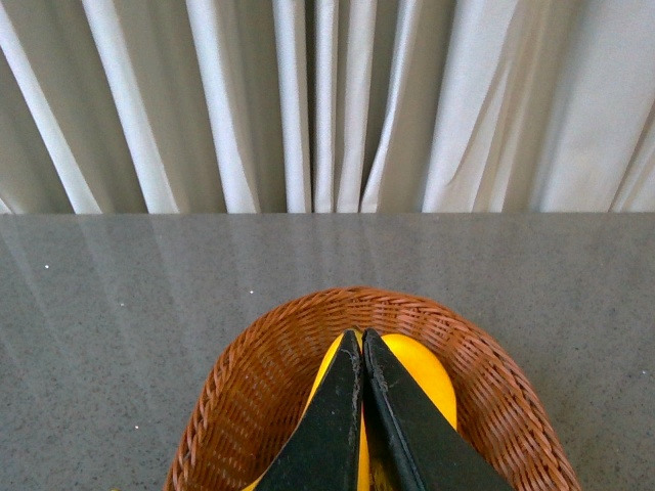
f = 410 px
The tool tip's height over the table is 23.7 cm.
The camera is 31.2 cm above the table.
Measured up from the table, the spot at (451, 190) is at 4.3 cm.
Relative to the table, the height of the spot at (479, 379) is 4.5 cm.
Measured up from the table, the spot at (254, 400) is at 3.2 cm.
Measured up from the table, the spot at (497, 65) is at 22.3 cm.
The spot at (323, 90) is 19.1 cm above the table.
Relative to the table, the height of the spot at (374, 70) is 21.2 cm.
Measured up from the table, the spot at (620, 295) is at 0.0 cm.
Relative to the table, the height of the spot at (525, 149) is 9.6 cm.
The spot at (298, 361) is 2.3 cm above the table.
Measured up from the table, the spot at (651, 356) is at 0.0 cm.
